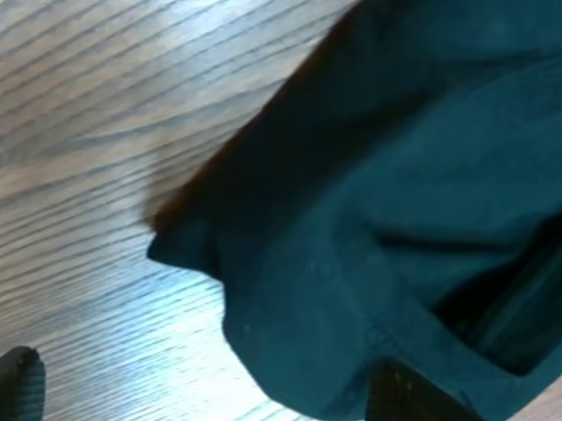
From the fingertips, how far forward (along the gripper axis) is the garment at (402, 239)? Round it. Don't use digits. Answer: Eleven centimetres
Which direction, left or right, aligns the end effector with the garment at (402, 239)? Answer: Right
